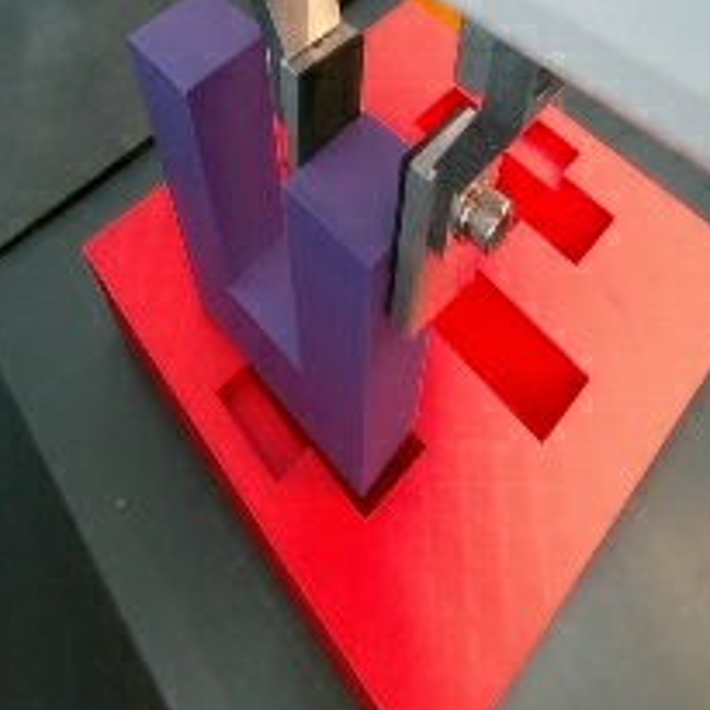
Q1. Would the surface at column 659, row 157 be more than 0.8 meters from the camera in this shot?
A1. no

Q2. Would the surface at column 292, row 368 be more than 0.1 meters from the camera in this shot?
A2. yes

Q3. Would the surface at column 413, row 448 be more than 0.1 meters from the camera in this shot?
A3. yes

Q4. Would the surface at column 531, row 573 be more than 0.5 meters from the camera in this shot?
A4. no

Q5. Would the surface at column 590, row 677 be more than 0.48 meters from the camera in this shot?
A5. no

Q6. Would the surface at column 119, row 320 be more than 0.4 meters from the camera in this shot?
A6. no

